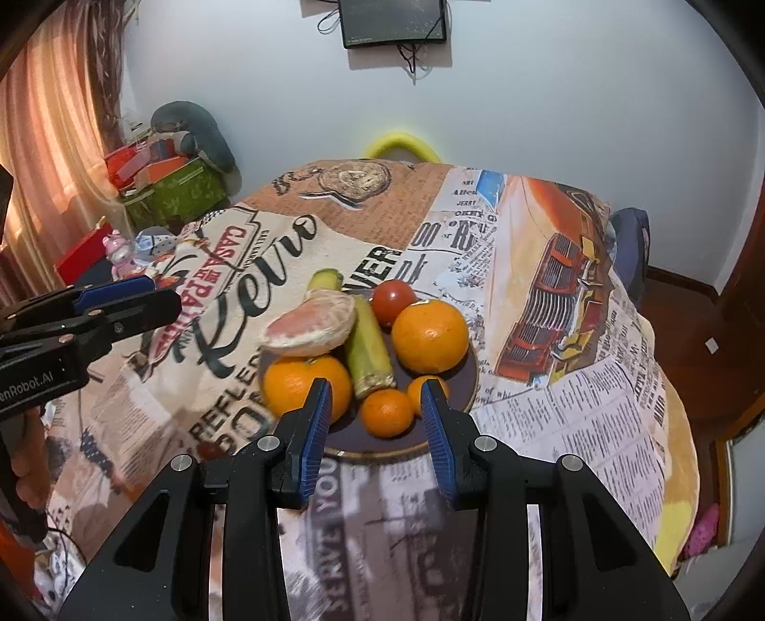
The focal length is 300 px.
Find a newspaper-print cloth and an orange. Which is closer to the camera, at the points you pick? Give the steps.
Newspaper-print cloth: pixel (514, 251), depth ≈ 34.5 cm
Orange: pixel (431, 339), depth ≈ 23.0 cm
Comparison: 23.0 < 34.5
Closer: orange
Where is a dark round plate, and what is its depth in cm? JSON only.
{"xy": [349, 441], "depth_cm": 20.1}
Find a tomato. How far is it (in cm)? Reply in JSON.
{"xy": [391, 296], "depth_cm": 27.9}
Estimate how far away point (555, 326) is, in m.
0.277
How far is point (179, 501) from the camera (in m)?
0.048
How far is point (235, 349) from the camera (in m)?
0.290
